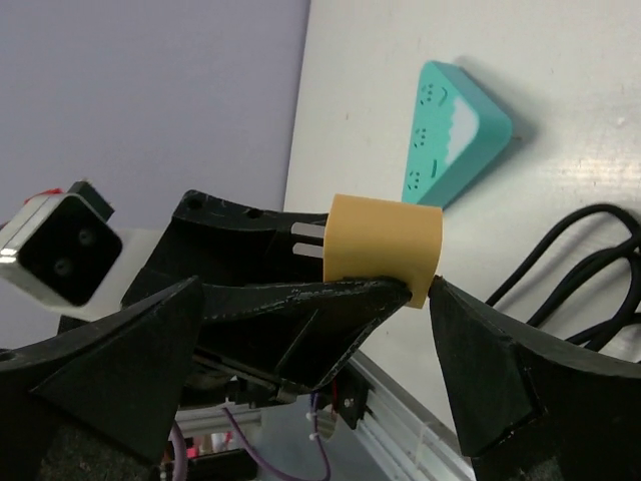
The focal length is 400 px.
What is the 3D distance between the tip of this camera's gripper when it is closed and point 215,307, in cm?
4.9

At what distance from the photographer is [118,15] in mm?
639

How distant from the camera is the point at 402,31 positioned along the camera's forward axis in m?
0.479

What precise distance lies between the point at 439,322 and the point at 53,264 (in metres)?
0.166

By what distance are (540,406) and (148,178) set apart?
2.430ft

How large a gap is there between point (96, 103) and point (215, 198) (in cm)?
58.2

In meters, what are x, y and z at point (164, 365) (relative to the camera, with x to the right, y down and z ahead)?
(-0.048, 0.037, 0.116)

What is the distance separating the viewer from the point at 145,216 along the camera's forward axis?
711 millimetres

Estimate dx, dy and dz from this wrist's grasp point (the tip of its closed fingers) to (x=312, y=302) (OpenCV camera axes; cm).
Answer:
(-0.1, 0.7, 0.9)

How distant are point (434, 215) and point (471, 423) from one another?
0.071 m

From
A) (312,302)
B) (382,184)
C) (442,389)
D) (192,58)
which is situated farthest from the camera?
(192,58)

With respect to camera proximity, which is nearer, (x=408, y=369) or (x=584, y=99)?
(x=584, y=99)

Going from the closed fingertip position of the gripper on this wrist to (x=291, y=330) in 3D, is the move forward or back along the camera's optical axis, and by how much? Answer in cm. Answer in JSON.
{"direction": "forward", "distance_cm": 3.1}

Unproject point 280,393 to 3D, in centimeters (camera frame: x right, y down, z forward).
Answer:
(-2.4, 7.7, 19.6)

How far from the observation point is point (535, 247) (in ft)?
0.993

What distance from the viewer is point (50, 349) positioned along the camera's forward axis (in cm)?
8.2

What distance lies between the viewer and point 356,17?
23.08 inches

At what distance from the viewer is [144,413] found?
10.3cm

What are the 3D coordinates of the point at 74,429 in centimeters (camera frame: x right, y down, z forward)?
(-5.0, 3.7, 7.6)

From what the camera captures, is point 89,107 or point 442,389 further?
point 89,107

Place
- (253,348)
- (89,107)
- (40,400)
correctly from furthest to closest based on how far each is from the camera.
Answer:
(89,107) → (253,348) → (40,400)

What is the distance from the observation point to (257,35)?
0.736m

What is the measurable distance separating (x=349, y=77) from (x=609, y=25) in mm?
380

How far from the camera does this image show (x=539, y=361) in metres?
0.073

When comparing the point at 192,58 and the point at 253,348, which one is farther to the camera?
the point at 192,58

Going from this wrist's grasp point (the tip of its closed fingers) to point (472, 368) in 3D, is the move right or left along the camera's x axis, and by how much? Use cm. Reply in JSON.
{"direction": "right", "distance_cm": 4.3}

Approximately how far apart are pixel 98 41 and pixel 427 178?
60.1cm
